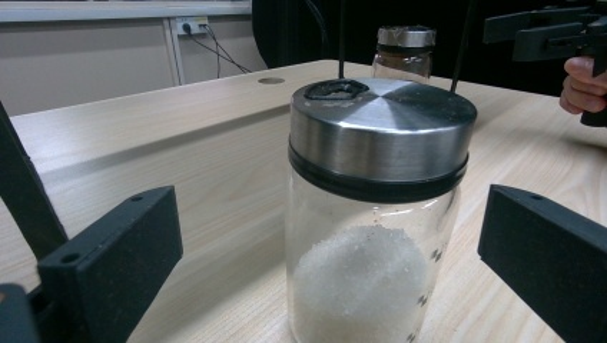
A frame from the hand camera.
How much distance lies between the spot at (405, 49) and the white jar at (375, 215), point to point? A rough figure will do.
270mm
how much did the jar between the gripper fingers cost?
Can't tell the jar's price from a photo.
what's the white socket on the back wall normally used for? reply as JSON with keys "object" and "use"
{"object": "wall socket", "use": "plugging in cables"}
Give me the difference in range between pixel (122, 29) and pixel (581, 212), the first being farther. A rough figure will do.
1137mm
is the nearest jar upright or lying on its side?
upright
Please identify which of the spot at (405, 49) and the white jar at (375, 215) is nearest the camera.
the white jar
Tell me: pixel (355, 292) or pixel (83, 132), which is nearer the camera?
pixel (355, 292)
